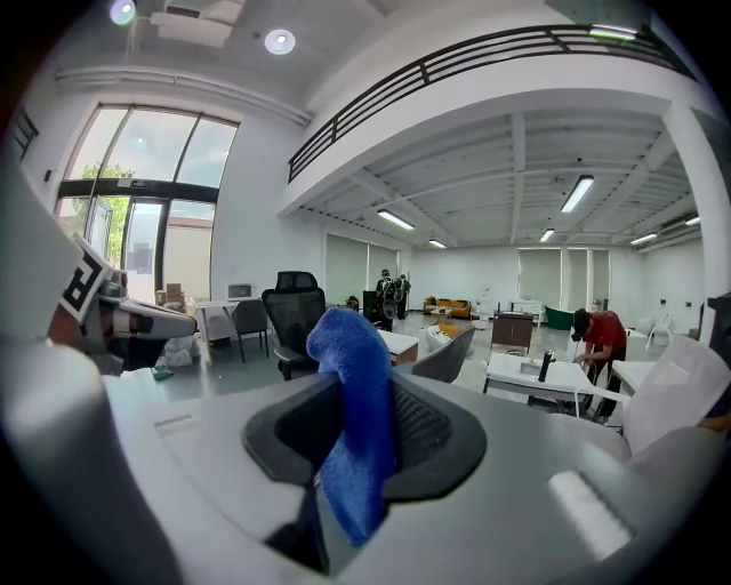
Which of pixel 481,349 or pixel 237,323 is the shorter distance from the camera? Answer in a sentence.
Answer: Pixel 237,323 is closest.
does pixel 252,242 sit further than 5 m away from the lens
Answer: no
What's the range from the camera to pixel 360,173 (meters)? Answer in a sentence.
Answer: It's about 2.05 m away.
